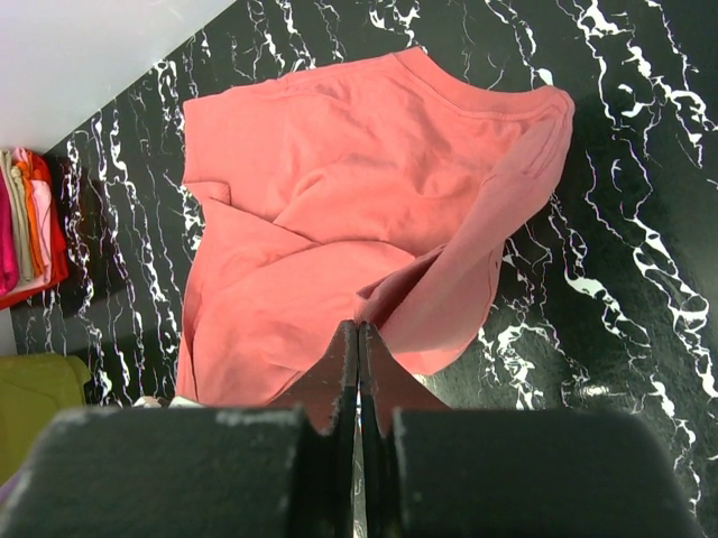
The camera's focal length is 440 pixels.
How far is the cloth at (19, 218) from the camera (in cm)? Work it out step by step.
True span ≈ 21.1 cm
Edges: (7, 152), (30, 279)
Apparent span = √((30 - 7)² + (279 - 152)²) = 129 px
Distance from the camera = focal length · true span / apparent span = 440 · 21.1 / 129 = 72.0 cm
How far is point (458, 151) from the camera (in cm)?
42.7
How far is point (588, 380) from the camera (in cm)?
38.0
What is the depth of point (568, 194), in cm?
38.6
